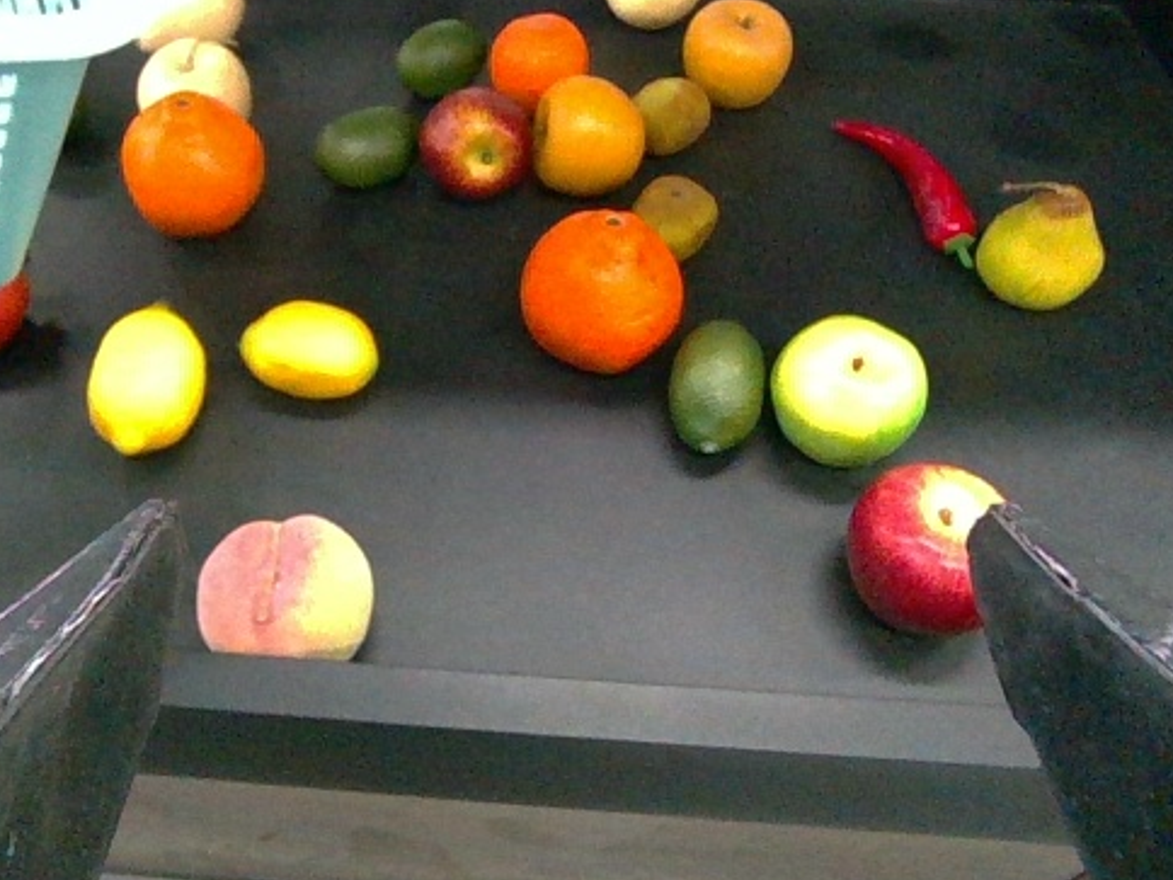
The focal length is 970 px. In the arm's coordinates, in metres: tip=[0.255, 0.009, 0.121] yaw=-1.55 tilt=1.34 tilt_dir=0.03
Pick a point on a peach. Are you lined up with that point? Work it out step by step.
Peach: pixel (287, 590)
Going straight down, the gripper lands: below the picture
Error right in the picture ≈ -0.101 m
Error up in the picture ≈ 0.178 m
Picture right, in the arm's axes = (cos(yaw), sin(yaw)) = (cos(-1.55), sin(-1.55)) = (0.021, -1.000)
Picture up, in the arm's axes = (-sin(yaw), cos(yaw)) = (1.000, 0.021)
Move = error right × picture right + error up × picture up = -0.101 × (0.021, -1.000) + 0.178 × (1.000, 0.021) = (0.176, 0.105) m
Target = tip + move = (0.255, 0.009) + (0.176, 0.105) = (0.431, 0.114) m
Length of the move = √(0.176² + 0.105²) = 0.205 m
Lined up (within 0.02 m)? 0.205 ≥ 0.02, so no
